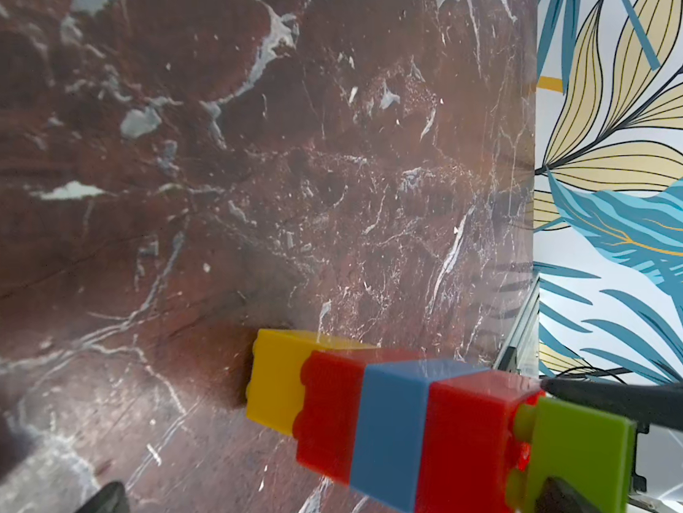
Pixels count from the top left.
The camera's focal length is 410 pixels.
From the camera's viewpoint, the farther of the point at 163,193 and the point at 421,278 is the point at 421,278.
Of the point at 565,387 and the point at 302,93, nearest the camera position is the point at 565,387.
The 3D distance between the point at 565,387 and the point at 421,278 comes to 192 mm.
